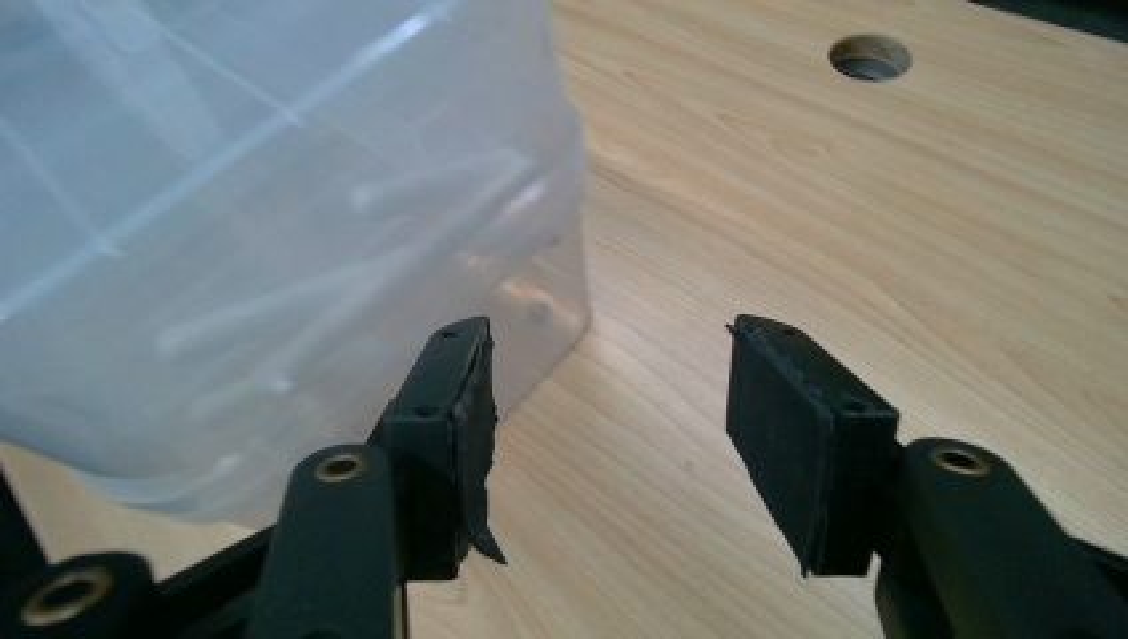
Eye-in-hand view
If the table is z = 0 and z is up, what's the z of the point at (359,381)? 4.0 inches.
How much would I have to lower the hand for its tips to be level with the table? 5.9 inches.
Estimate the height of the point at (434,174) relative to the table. 5.4 inches.
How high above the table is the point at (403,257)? 4.9 inches.
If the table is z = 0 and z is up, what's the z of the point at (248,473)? 4.0 inches.
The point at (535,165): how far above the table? 4.6 inches.
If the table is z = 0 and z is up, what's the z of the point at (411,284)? 4.5 inches.
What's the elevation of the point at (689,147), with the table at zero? 0.0 inches.
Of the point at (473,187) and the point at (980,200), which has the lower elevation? The point at (980,200).
